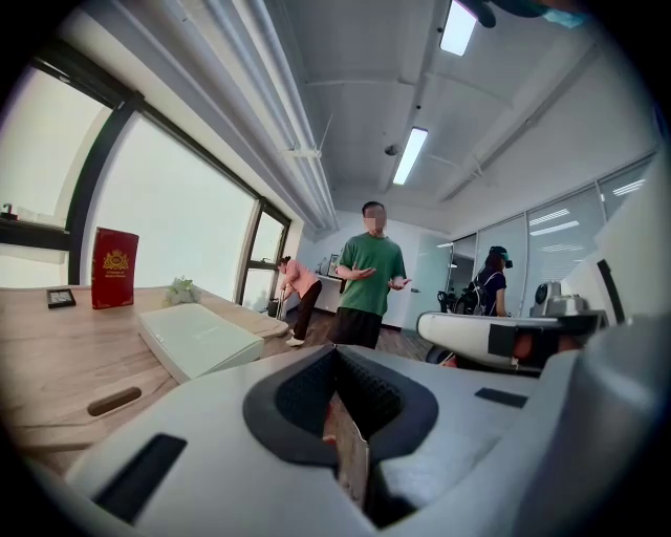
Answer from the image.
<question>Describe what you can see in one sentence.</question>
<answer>A person in a green shirt stands with hands held out in a bright room, with one person bending over behind them, another off to the right, and a wooden table by the windows on the left holding a red book-like object and a flat white item.</answer>
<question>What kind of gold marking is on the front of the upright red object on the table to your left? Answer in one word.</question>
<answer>Emblem</answer>
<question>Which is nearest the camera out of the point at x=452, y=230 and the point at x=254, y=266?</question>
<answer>The point at x=254, y=266</answer>
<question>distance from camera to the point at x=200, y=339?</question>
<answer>0.31 m</answer>
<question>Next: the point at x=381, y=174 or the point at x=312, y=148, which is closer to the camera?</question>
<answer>The point at x=312, y=148</answer>
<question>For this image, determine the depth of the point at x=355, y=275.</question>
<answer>1.06 m</answer>
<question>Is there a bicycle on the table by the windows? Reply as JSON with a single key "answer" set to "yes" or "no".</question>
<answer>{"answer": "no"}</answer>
